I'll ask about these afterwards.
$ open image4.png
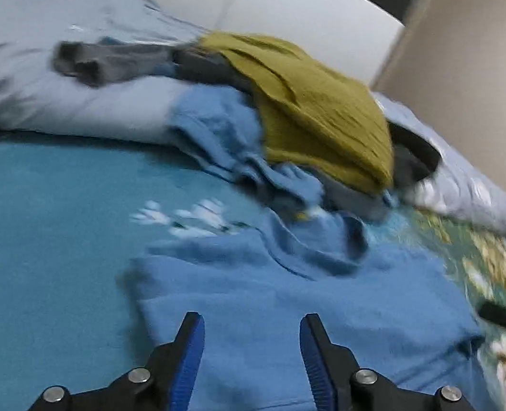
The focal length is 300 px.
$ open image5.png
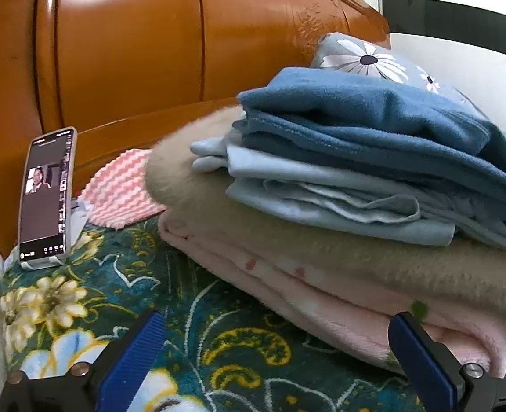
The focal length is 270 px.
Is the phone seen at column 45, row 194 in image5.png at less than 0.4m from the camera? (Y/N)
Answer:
Y
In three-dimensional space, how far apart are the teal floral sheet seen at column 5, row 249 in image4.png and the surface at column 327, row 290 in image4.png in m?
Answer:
around 0.235m
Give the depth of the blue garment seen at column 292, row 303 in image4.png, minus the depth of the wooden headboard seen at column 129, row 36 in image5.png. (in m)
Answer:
-0.146m
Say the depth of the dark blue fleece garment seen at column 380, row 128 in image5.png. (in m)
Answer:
around 0.113m
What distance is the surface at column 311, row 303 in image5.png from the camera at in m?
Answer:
around 0.148m
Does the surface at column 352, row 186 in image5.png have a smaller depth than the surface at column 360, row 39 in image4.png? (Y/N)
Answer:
Y
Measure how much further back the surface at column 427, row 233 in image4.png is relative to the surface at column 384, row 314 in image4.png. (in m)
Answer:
around 0.188m
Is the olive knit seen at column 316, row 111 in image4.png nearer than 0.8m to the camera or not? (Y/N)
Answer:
Y
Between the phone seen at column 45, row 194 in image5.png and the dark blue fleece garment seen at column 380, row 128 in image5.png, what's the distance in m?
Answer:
around 0.304m
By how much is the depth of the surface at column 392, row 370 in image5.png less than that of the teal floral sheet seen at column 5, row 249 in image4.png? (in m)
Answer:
0.027m
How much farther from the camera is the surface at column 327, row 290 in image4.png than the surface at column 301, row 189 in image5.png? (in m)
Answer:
0.081m
